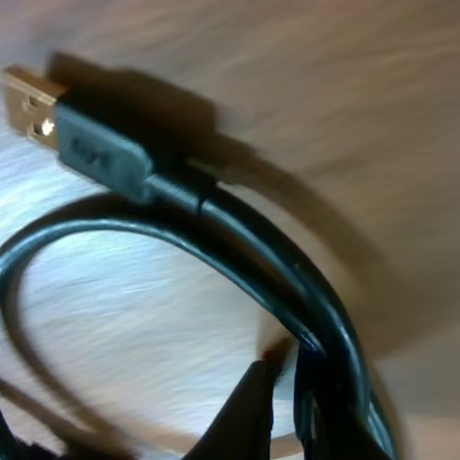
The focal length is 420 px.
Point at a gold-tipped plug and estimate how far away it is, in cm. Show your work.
Location: (32, 93)
Opposite edges: (26, 135), (35, 75)
Size in pixels = sqrt((35 - 26)^2 + (135 - 75)^2) = 61 px
True size: about 1.1 cm
Depth = focal length * true size / size in pixels = 420 * 1.1 / 61 = 7.6 cm
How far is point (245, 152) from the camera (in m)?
0.076
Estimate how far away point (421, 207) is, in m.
0.076
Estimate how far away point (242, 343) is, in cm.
9.3
